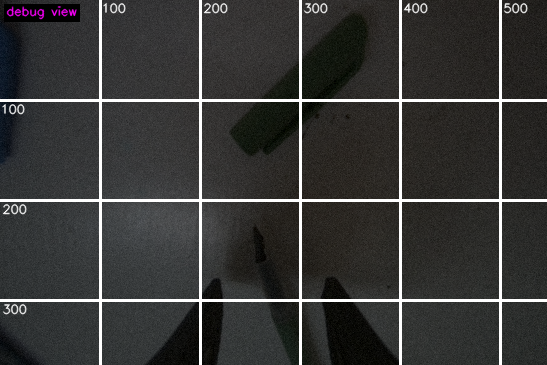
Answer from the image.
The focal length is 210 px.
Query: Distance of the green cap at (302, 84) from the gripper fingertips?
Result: The fingertips are 81 millimetres from the green cap at (302, 84).
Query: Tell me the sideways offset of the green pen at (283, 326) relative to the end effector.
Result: Probably 5 millimetres right.
